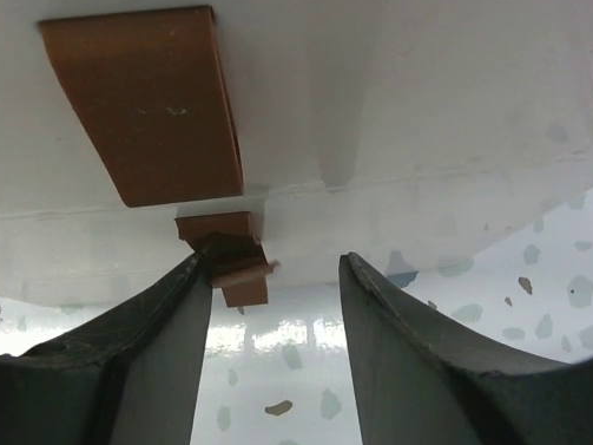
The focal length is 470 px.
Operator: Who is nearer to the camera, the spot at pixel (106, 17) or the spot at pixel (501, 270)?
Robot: the spot at pixel (106, 17)
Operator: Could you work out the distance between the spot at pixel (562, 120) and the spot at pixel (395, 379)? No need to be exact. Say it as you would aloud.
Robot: sixty-two millimetres
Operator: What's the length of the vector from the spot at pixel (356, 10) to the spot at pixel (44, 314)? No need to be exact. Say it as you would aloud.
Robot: two hundred fifty-one millimetres
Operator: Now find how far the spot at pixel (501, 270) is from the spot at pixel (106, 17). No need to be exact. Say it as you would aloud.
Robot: two hundred fifty-five millimetres
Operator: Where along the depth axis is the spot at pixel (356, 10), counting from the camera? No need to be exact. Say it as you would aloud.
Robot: sixty-two millimetres
